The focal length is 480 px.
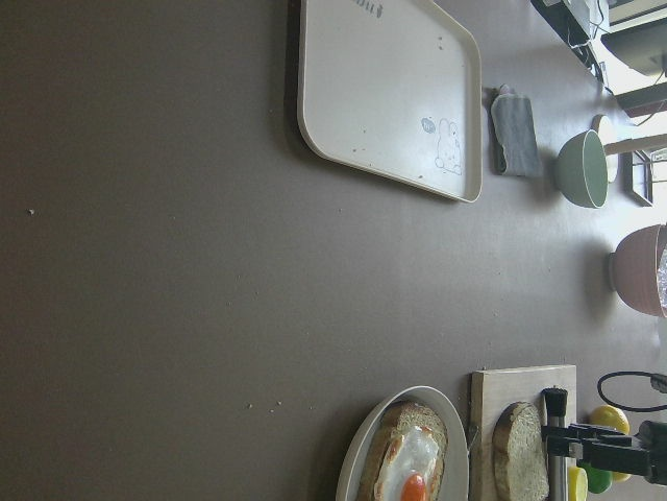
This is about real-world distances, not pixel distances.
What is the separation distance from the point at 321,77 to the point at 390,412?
12.37 inches

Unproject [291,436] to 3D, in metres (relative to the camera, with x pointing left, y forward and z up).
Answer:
(0.034, 0.387, -0.146)

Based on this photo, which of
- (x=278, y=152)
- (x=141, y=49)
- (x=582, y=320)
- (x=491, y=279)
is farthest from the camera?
(x=582, y=320)

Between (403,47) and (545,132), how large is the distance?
0.404m

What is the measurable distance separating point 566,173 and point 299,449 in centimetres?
65.8

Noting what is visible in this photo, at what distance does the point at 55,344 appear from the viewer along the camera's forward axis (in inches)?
10.63

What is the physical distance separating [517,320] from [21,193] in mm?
630

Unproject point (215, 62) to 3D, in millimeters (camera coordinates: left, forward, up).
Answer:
(87, 354, 140)

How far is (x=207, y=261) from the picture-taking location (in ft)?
1.122

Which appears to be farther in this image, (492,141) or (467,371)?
(492,141)

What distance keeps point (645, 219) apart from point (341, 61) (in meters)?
1.206

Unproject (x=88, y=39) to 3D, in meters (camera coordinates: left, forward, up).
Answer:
(0.148, 0.291, 0.129)

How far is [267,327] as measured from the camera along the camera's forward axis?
377 mm

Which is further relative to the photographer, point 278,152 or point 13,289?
point 278,152

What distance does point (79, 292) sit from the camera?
281mm

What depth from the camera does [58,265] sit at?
273 mm

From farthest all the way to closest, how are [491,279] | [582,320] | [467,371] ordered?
1. [582,320]
2. [491,279]
3. [467,371]

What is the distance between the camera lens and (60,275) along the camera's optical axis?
0.274 meters

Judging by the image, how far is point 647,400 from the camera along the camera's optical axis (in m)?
1.230

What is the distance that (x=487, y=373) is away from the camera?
595 millimetres

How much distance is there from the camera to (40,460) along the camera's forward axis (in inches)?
10.29

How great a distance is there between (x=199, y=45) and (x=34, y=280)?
0.194 metres

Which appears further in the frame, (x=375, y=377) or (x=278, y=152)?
(x=375, y=377)
